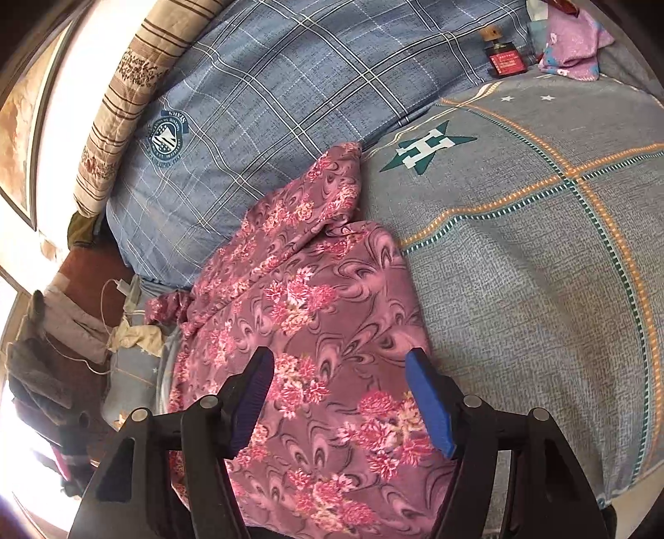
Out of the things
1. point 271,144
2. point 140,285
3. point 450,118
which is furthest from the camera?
point 140,285

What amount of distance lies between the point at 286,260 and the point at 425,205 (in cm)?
14.0

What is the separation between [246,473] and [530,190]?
0.321m

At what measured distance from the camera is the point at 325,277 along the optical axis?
198mm

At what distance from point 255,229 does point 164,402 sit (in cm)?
34.9

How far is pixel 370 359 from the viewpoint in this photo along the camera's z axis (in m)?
0.148

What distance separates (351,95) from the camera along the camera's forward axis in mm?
314

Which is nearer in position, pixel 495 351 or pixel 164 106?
pixel 495 351

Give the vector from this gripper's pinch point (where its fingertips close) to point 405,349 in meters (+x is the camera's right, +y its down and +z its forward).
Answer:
(0.038, 0.000, 0.006)

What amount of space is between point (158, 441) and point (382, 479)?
118mm

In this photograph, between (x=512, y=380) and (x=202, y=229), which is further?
(x=202, y=229)

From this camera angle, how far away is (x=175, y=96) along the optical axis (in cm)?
33.2

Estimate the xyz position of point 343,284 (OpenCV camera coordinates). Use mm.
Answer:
(6, 0, 191)

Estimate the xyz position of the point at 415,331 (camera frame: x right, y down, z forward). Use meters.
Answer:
(0.044, 0.027, 0.135)

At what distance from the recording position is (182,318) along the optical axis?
19.23 inches

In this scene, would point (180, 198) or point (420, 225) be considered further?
point (180, 198)

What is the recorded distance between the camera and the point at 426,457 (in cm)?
10.1

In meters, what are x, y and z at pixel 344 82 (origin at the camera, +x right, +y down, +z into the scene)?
(0.013, -0.310, 0.302)

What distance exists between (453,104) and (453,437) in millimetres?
355

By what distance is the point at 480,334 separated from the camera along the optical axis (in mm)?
115

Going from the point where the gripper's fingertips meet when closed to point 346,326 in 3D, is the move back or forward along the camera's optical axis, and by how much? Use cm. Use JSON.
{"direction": "forward", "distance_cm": 4.3}

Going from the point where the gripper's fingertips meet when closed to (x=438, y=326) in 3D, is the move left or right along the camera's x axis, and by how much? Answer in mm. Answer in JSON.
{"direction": "right", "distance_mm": 57}

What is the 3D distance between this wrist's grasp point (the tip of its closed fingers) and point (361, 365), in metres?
0.029

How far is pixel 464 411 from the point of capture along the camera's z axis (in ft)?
0.221

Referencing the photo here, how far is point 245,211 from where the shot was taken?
474mm

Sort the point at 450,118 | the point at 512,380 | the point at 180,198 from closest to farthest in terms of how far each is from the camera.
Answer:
the point at 512,380, the point at 450,118, the point at 180,198

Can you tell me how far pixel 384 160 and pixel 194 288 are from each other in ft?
1.565
